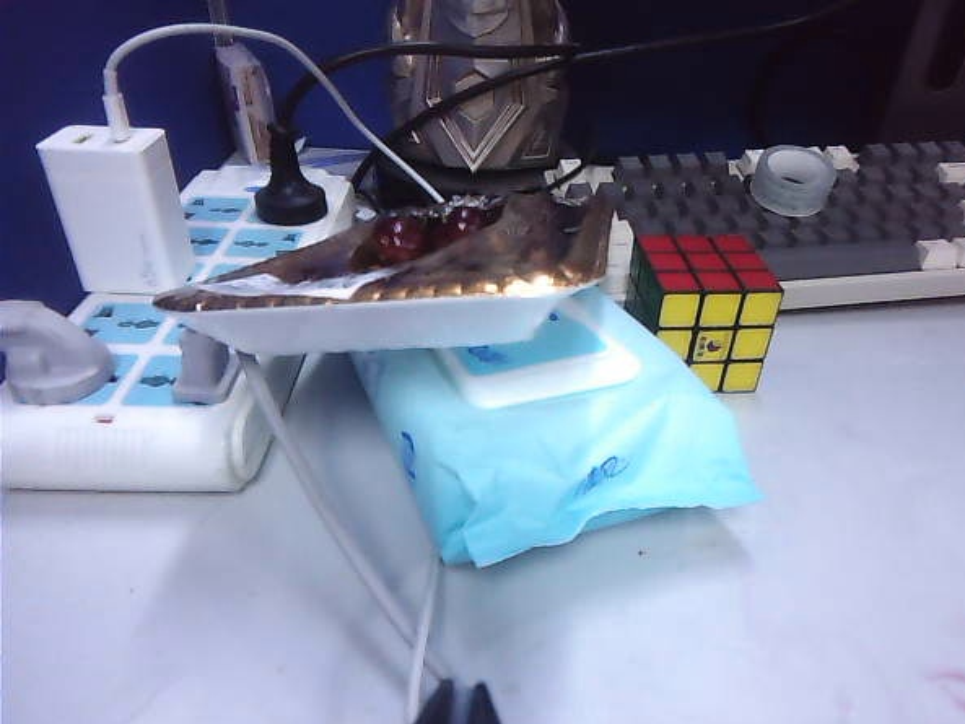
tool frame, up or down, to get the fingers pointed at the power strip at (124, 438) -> Down.
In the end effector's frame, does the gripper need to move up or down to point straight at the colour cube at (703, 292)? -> Down.
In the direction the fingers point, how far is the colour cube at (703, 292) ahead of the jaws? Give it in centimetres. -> 23.5 cm.
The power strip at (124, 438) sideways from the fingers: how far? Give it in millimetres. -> 141 mm left.
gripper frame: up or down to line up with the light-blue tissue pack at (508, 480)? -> Down.
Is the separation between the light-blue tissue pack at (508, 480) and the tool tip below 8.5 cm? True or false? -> False.
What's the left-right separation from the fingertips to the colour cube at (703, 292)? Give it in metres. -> 0.080 m right.
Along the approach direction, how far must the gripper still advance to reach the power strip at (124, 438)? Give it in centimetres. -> 16.2 cm.
